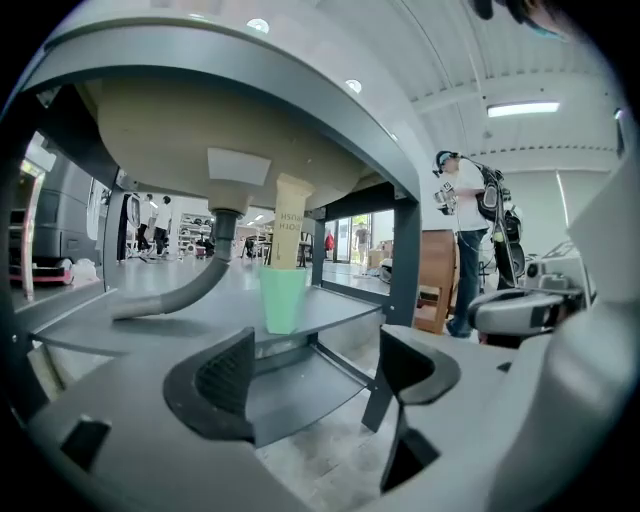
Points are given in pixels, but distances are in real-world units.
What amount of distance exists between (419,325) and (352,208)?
0.927 m

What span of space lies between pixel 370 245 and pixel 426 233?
152.04 inches

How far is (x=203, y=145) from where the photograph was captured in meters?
0.131

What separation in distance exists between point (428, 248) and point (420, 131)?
7.878 feet

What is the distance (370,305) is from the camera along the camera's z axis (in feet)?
1.169

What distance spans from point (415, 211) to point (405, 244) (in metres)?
0.079

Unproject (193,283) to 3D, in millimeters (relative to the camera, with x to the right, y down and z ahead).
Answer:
(-204, 46, 201)

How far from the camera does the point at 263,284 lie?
0.628 feet

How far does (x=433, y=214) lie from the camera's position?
290.8 cm

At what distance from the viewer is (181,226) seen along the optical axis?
12.509 ft

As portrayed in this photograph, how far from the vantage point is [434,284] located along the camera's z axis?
0.796 metres

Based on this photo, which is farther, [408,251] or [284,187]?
[408,251]

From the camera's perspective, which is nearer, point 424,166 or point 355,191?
point 355,191

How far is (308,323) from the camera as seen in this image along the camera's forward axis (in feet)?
0.809

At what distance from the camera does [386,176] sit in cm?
21.3

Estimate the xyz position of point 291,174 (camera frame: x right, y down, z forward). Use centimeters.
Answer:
(-4.4, -12.6, 21.9)

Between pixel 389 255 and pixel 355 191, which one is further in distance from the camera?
pixel 389 255

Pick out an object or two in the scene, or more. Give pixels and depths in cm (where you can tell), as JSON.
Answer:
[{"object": "grey drain hose", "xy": [175, 295]}, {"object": "green cup", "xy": [283, 298], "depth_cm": 18.8}]
